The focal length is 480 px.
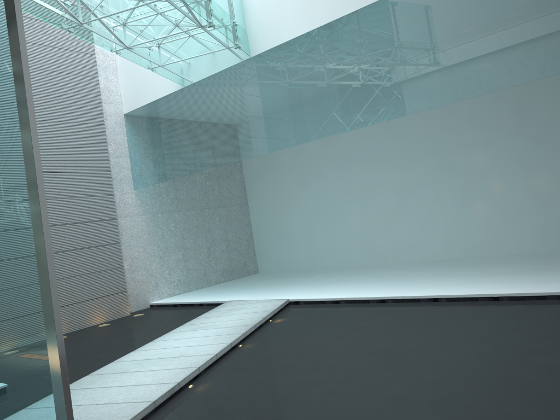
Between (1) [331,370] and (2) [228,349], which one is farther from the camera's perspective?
(2) [228,349]

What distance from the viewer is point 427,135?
21.2 feet

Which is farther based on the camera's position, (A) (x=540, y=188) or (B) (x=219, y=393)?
(A) (x=540, y=188)

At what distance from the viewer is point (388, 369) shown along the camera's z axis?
2.63m

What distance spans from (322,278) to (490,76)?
138 inches

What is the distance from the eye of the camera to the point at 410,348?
2.97 meters

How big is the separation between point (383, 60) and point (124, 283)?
417 cm

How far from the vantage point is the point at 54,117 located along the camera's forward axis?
5.81 meters

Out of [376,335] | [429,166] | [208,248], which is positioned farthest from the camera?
[208,248]

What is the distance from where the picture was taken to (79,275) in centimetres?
574

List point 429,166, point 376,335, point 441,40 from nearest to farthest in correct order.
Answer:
point 376,335 → point 441,40 → point 429,166

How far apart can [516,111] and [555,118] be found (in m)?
0.43

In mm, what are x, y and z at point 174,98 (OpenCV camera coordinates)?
(-1329, -1193, 6120)

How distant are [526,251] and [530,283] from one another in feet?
6.48

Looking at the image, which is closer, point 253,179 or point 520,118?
point 520,118

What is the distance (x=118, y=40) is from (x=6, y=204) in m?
2.72

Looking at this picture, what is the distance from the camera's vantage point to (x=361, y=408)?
2184 mm

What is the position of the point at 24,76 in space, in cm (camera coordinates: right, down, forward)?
(-107, -49, 204)

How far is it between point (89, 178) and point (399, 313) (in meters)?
4.11

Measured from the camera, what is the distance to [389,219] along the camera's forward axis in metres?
6.88

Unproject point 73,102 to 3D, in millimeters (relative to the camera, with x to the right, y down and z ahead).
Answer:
(-2572, -1129, 6039)

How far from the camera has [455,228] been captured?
6.31m

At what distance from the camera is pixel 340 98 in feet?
15.2
